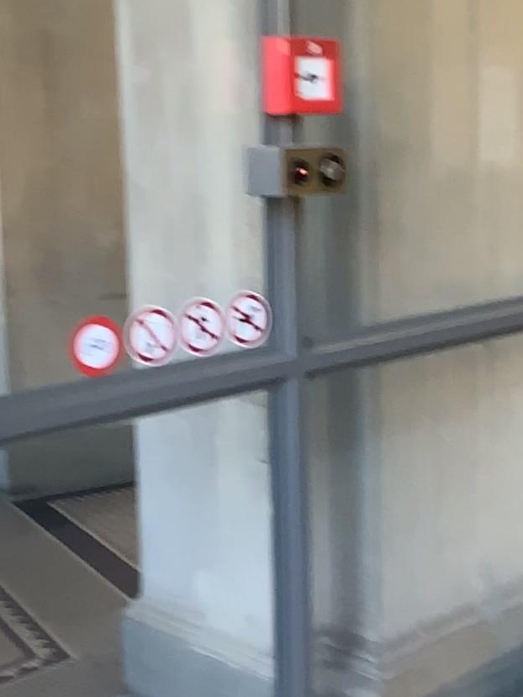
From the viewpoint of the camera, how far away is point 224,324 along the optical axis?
238 cm

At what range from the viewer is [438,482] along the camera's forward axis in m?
3.47

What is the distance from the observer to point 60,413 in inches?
84.3

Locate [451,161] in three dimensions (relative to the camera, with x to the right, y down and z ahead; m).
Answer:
(0.48, -0.48, 3.34)

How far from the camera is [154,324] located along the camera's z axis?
93.4 inches

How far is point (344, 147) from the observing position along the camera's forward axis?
10.1ft

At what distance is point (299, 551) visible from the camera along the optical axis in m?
2.62

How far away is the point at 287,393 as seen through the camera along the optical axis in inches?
97.7

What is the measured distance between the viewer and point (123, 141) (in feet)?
11.1

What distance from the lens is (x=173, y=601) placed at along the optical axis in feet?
11.9
